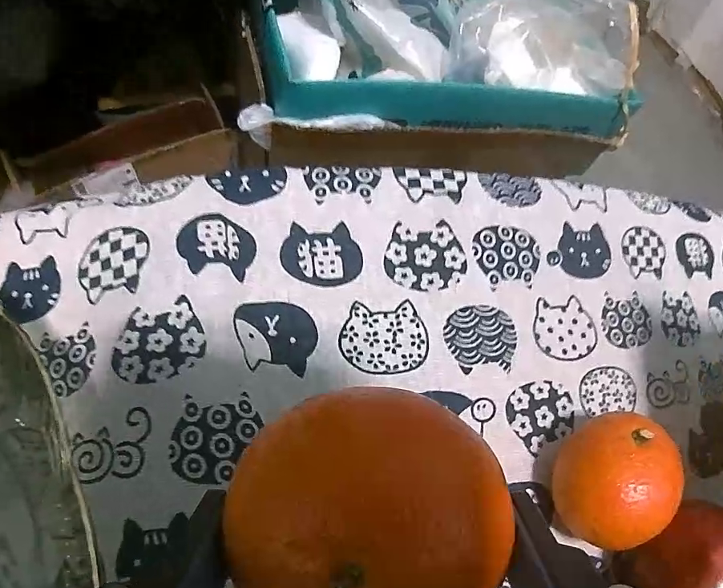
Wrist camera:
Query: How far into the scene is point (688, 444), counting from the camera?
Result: 24.0 cm.
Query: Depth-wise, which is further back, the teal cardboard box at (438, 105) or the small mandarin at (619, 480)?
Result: The teal cardboard box.
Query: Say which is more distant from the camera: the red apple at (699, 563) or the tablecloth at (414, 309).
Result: The tablecloth.
